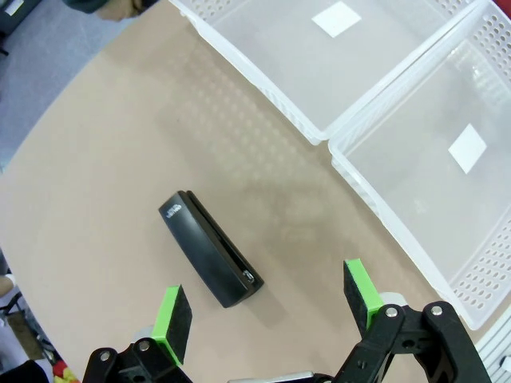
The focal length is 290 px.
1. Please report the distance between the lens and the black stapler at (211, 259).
24 cm
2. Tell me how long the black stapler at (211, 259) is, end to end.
11 cm
